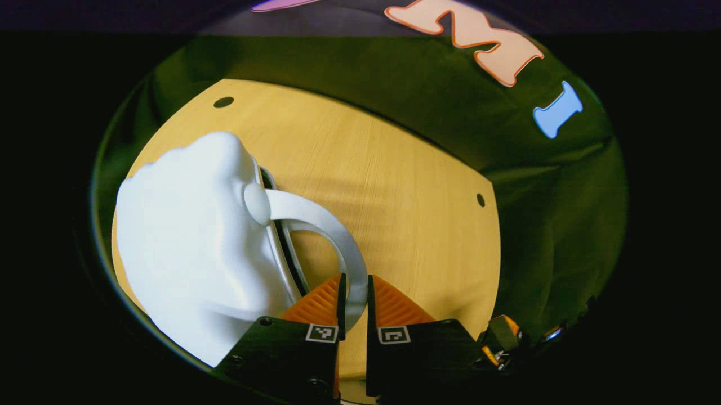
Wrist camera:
Q1. What depth would a depth sensor at the camera report for the wooden table seen at x=394, y=185 in centimeters?
A1. 36.4 centimetres.

Q2. What depth would a depth sensor at the camera report for the spot at pixel x=444, y=178 in centimeters?
A2. 45.0 centimetres.

Q3. What depth would a depth sensor at the camera report for the spot at pixel x=402, y=191 in centimeters?
A3. 36.7 centimetres.

Q4. What depth would a depth sensor at the camera report for the spot at pixel x=384, y=244 in centimeters?
A4. 30.5 centimetres.

